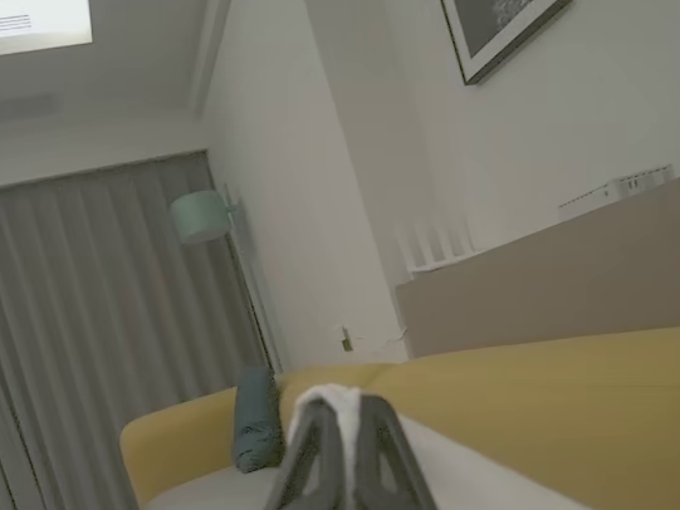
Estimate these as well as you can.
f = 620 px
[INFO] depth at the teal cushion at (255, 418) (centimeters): 234.9
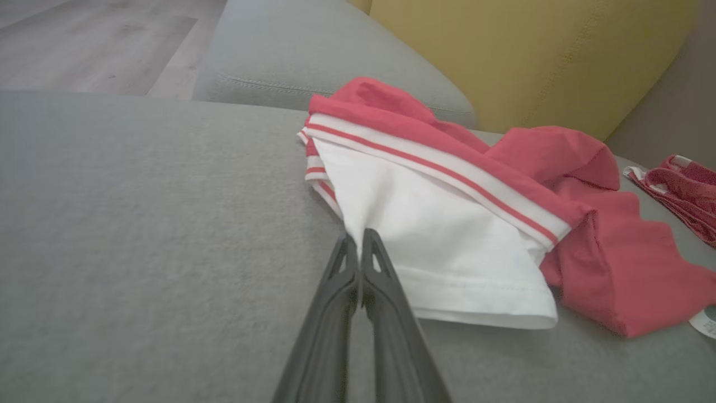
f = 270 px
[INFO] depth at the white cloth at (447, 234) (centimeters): 14.2
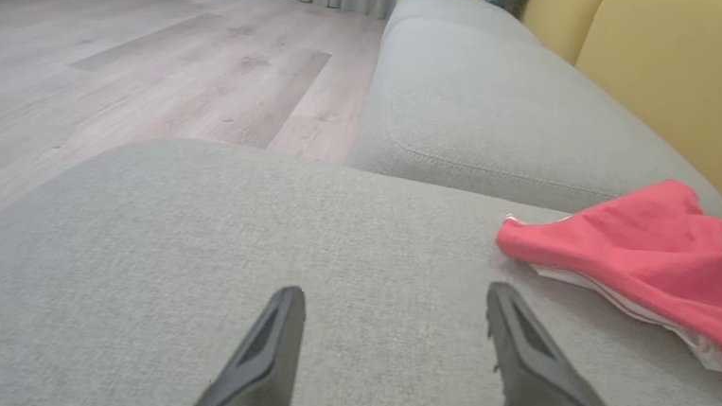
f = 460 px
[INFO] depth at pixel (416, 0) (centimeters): 197.6
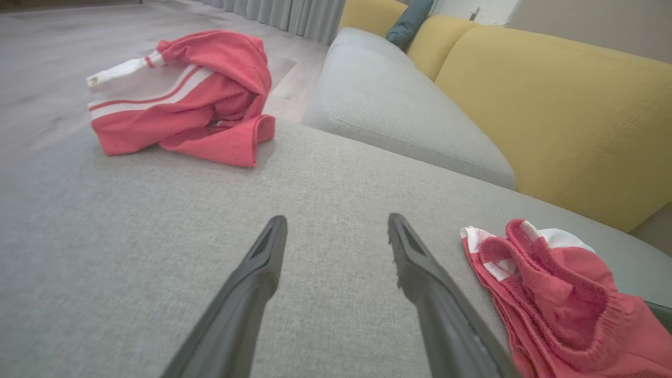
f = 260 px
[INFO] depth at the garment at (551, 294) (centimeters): 18.3
